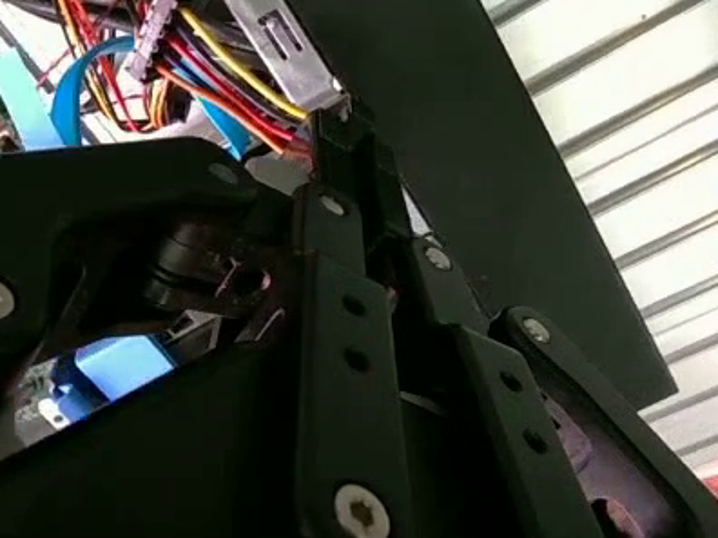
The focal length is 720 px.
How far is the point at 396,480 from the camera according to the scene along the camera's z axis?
7.3 centimetres

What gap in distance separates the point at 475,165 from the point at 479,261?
28 mm

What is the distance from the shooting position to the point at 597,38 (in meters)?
0.345

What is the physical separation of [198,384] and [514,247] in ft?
0.424

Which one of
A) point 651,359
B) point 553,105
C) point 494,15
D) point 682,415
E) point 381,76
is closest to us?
point 381,76

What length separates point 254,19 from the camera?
0.525 feet

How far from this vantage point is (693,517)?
3.90 inches

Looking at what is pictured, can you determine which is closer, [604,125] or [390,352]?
[390,352]

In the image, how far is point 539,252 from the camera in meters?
0.195

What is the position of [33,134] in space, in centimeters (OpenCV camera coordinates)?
(-6.6, -2.7, 13.9)

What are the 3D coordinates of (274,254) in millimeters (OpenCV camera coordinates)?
(-14, -2, 114)

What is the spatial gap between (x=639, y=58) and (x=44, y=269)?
33.9 centimetres

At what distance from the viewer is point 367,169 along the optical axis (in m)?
0.144

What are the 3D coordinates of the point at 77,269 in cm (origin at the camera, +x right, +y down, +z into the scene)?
(-3.8, 0.0, 9.3)

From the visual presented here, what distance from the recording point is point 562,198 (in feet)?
0.614

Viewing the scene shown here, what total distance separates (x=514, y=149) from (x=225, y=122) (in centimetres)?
10.1

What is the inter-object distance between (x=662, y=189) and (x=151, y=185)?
35.0 cm

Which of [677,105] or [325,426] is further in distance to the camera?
[677,105]

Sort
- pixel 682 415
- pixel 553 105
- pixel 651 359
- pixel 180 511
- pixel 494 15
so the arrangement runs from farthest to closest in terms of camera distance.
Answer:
pixel 682 415 > pixel 553 105 > pixel 494 15 > pixel 651 359 > pixel 180 511

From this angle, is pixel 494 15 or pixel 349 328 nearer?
pixel 349 328

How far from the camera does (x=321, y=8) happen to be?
156mm

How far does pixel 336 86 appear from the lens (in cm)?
16.9

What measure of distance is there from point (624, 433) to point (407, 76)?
0.093 metres
